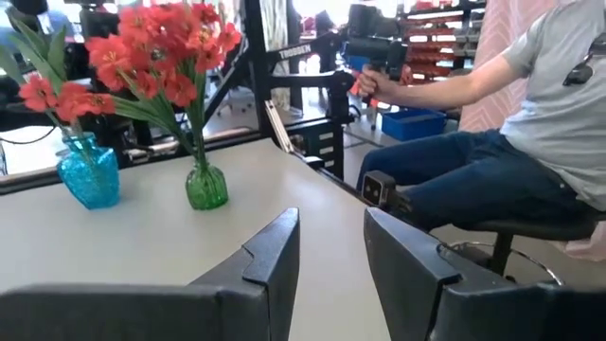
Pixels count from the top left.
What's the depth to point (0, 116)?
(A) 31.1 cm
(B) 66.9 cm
(B) 66.9 cm
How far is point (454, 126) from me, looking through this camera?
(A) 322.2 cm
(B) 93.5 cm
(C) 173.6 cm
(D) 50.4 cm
(A) 322.2 cm
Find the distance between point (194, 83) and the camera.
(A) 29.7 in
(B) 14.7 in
(B) 14.7 in
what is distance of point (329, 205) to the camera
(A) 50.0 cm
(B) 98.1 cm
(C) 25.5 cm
(A) 50.0 cm
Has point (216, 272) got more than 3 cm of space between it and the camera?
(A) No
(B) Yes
(B) Yes
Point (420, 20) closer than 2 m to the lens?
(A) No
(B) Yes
(A) No
